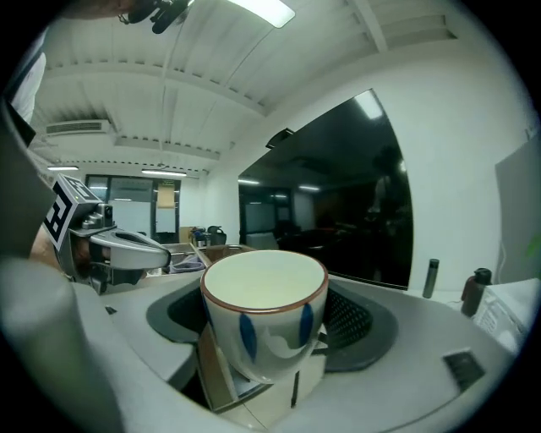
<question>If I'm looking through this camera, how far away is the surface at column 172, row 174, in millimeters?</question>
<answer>Approximately 2742 mm.</answer>
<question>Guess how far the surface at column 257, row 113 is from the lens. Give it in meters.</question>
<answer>Somewhere near 1.503 m.</answer>
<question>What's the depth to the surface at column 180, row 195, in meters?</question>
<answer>Maybe 3.587 m.</answer>
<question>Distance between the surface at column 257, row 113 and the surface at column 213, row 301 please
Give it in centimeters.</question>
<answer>Looks like 205.5 cm.</answer>
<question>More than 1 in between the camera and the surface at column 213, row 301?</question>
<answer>yep</answer>
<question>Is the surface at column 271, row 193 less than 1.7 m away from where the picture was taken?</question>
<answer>yep</answer>
